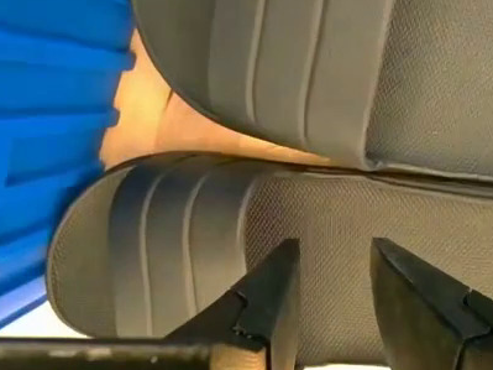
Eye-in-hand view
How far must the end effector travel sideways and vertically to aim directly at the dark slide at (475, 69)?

Right: 63 mm, then up: 45 mm

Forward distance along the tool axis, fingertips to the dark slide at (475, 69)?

65 mm

